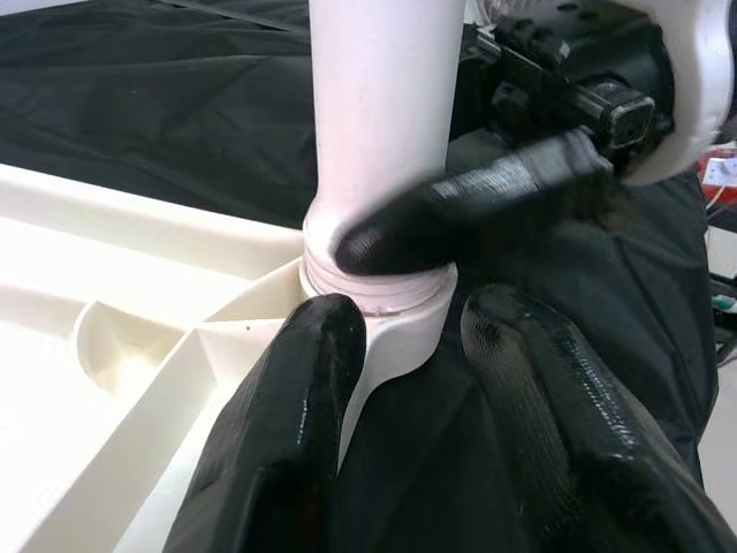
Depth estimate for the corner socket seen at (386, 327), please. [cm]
14.5 centimetres.
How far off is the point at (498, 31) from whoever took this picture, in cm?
14.1 centimetres.
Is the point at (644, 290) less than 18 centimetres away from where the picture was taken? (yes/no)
No.
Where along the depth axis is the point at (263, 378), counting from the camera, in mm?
69 millimetres.
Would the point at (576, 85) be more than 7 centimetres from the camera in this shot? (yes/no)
Yes.
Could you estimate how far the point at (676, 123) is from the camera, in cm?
12.6 centimetres.
